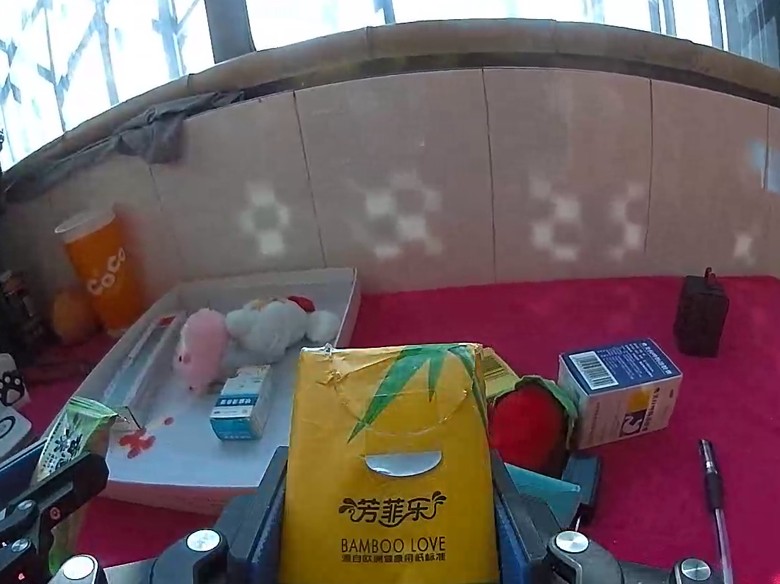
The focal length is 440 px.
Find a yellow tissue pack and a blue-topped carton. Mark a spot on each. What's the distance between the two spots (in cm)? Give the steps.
Yellow tissue pack: at (391, 460), depth ≈ 9.7 cm
Blue-topped carton: at (621, 400), depth ≈ 25.8 cm
Gap across the image ≈ 15.5 cm
Depth gap = 25.8 − 9.7 = 16.1 cm
Distance = √(gap across the image² + depth gap²) = √(15.5² + 16.1²) = 22.3 cm
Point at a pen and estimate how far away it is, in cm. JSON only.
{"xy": [717, 510], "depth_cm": 20.5}
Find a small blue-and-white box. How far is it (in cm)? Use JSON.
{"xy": [243, 414], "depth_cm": 32.0}
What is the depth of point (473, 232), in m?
0.473
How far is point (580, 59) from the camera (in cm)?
38.1
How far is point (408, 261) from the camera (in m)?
0.499
